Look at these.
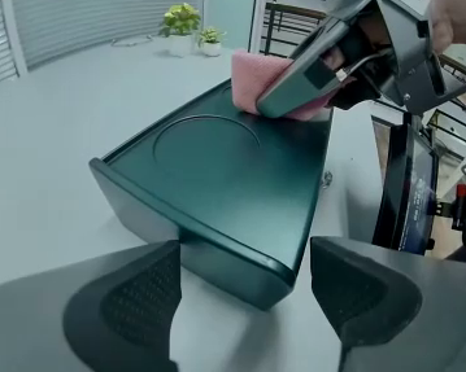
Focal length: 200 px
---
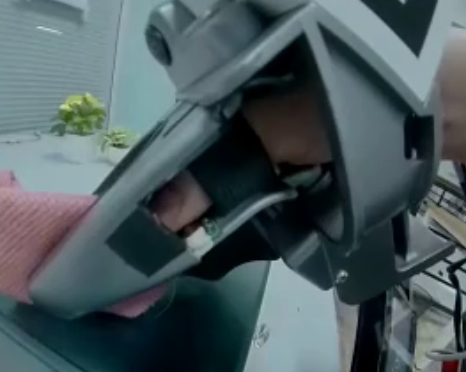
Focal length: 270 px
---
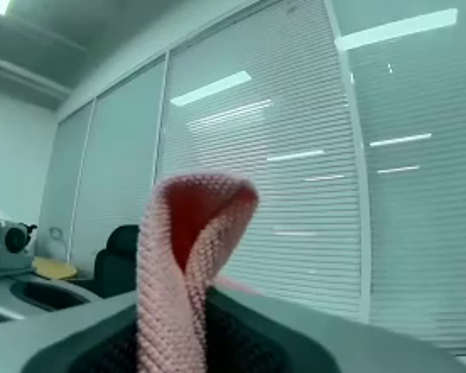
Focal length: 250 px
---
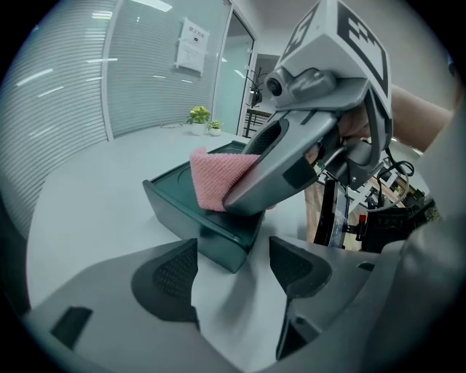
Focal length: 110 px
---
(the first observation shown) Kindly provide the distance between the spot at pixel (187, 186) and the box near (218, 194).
About 2.0 centimetres.
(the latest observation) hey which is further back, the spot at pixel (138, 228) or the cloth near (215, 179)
The spot at pixel (138, 228).
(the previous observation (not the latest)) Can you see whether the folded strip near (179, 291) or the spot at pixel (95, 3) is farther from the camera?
The spot at pixel (95, 3).
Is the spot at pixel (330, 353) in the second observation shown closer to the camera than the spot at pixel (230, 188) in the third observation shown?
No.
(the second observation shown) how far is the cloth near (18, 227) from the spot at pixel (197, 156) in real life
About 8.0 centimetres.
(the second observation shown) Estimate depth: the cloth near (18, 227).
About 8.7 centimetres.
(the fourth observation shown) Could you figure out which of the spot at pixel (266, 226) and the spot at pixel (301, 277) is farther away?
The spot at pixel (266, 226).
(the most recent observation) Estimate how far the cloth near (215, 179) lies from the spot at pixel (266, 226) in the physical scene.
About 13.0 centimetres.
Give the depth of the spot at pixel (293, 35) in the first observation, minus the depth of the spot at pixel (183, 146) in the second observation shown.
215.1 centimetres.
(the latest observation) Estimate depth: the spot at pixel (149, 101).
About 54.3 centimetres.
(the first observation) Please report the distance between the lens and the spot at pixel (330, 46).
About 9.7 centimetres.
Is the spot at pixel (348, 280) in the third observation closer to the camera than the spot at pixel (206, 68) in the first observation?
No.
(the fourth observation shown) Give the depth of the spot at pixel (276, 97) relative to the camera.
About 10.1 centimetres.
